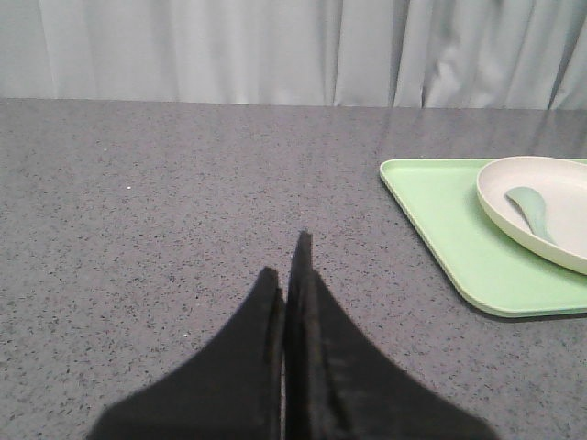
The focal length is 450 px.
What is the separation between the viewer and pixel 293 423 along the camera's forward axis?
0.277 ft

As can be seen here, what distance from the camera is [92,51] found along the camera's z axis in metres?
0.674

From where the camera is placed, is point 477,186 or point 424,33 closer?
point 477,186

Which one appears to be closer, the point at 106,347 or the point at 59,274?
the point at 106,347

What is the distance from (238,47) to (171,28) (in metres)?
0.103

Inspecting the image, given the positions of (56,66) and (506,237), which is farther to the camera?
(56,66)

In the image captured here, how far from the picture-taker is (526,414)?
286mm

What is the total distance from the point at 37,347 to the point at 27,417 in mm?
53

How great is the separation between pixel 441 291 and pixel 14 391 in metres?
0.314

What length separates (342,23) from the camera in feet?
2.323

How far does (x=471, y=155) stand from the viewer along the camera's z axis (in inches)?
25.14

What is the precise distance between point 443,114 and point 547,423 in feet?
1.931

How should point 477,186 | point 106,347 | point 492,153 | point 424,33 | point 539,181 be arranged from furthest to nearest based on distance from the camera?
point 424,33
point 492,153
point 539,181
point 477,186
point 106,347

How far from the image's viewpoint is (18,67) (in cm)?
66.5

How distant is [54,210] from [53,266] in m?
0.089

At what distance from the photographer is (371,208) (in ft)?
1.602

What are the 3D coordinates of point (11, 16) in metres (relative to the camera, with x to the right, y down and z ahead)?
(-0.394, -0.256, 0.629)

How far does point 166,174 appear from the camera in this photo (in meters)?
0.521

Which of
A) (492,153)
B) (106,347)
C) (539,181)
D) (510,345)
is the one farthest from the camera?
(492,153)

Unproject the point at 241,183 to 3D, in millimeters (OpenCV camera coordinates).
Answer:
(-60, -18, 516)

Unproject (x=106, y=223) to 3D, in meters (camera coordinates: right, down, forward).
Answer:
(-0.178, 0.022, 0.429)

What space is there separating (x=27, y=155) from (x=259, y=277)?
52.5 cm

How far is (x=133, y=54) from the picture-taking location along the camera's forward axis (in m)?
0.688
